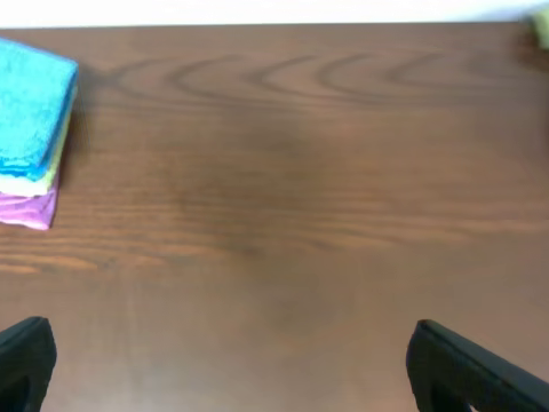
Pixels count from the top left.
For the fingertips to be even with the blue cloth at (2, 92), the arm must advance twelve inches.
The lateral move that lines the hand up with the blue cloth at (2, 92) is nine inches left.
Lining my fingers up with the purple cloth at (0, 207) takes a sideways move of nine inches left.
